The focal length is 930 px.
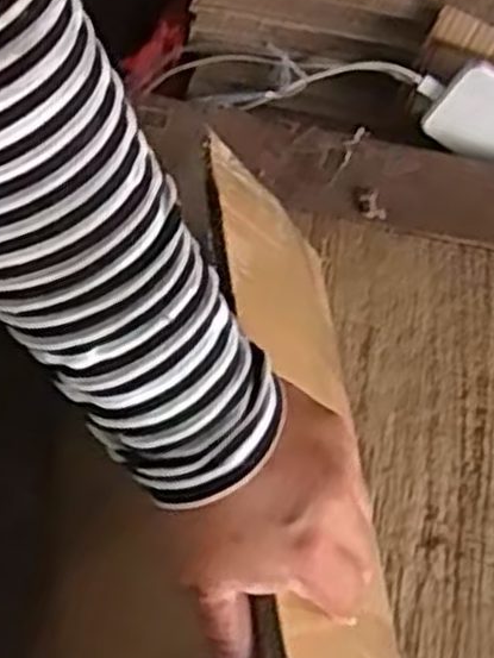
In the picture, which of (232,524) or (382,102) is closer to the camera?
(232,524)

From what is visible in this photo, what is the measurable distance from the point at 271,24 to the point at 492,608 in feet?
1.624

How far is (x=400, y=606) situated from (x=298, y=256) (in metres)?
0.223

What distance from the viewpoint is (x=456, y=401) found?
0.661 metres

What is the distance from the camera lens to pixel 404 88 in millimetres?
776

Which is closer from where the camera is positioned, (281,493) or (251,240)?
(281,493)

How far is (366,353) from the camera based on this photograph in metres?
0.672

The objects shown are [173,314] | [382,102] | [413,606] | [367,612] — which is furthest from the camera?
[382,102]

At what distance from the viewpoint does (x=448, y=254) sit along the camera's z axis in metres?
0.709

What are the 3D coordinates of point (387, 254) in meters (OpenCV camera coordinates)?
(0.106, -0.057, 0.701)

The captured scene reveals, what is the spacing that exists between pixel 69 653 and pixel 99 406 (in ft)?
0.845

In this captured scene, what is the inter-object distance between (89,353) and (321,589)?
14.6 cm

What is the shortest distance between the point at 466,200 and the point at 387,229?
0.069 meters

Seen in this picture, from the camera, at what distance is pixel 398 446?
646 millimetres

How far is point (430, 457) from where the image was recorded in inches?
25.35

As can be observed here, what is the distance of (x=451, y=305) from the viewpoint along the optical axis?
2.265 ft

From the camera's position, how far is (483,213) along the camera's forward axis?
0.723 m

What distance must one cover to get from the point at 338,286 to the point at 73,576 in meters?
0.264

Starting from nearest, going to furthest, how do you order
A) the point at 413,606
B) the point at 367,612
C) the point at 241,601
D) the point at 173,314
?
the point at 173,314 < the point at 241,601 < the point at 367,612 < the point at 413,606

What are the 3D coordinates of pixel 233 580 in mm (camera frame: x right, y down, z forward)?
(-5, 103, 414)

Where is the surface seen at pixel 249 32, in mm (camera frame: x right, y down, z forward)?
(2, -262, 803)

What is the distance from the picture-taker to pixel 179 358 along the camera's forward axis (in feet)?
1.282
